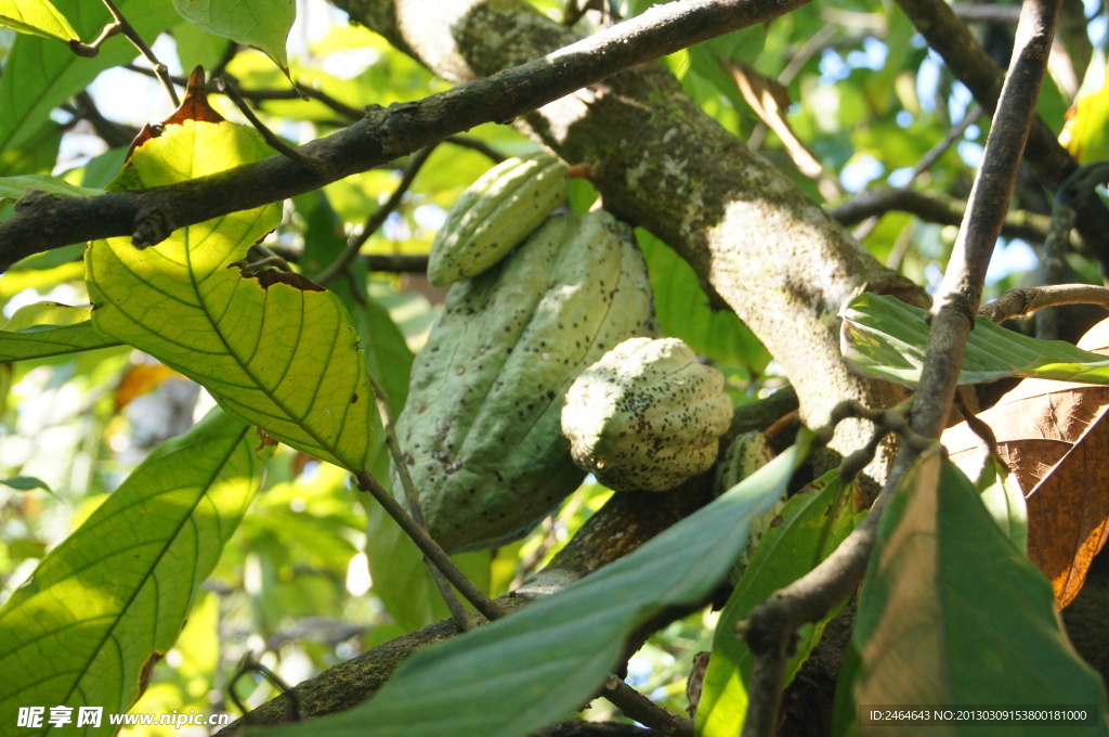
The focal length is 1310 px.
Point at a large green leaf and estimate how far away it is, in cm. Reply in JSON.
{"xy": [393, 375], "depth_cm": 74.5}
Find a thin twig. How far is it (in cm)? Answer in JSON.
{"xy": [415, 502], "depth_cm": 52.7}
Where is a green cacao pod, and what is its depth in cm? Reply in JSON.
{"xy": [517, 377], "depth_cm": 55.1}
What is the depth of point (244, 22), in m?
0.488
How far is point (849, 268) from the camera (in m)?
0.551
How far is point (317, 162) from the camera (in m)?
0.422
